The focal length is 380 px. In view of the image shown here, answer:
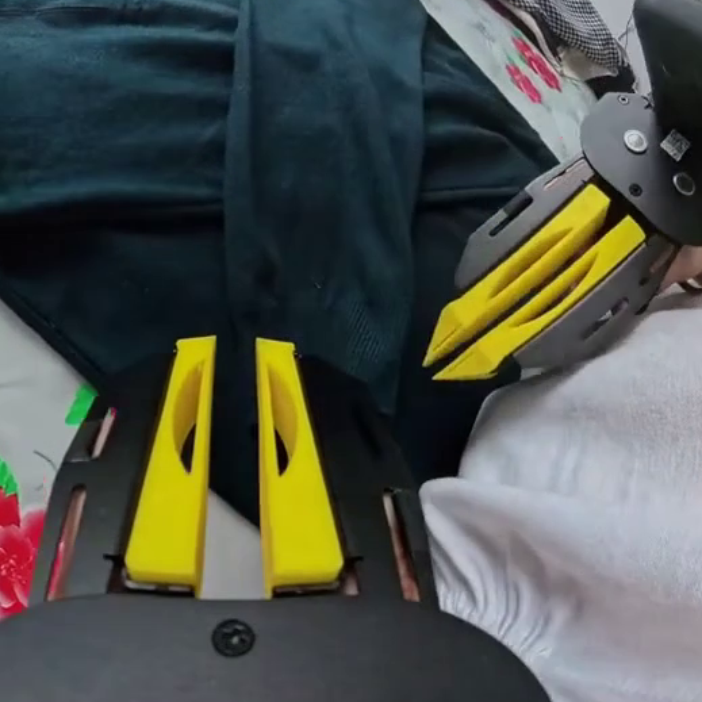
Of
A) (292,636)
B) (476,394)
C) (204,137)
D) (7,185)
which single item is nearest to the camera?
(292,636)

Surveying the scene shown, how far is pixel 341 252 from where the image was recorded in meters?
0.224

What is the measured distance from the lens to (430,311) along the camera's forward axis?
0.271 metres

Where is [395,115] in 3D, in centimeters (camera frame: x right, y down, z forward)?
(4.3, -17.7, 26.4)

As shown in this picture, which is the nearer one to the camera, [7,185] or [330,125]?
[7,185]

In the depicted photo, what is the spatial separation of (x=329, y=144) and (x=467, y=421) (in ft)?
0.696

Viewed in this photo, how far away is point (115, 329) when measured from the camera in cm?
16.2

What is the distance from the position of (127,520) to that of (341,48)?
337 mm

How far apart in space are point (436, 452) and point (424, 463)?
0.042 ft

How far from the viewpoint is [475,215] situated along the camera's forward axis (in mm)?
311

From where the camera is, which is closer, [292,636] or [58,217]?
[292,636]

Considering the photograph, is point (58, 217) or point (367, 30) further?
point (367, 30)

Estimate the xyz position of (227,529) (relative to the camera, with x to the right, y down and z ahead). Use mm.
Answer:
(-61, 96, 183)

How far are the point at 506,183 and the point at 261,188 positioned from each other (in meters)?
0.253

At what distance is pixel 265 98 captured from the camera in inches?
8.32

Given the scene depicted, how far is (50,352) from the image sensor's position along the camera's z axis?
149 millimetres

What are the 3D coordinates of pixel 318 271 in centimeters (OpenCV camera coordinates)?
(-1.8, -4.6, 21.7)

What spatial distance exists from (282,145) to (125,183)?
9.9 centimetres

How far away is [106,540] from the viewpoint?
0.181ft

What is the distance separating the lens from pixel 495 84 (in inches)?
17.08

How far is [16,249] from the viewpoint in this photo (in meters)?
0.132

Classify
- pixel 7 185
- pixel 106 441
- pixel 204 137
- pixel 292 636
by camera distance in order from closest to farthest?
pixel 292 636 < pixel 106 441 < pixel 7 185 < pixel 204 137

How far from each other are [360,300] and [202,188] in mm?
112
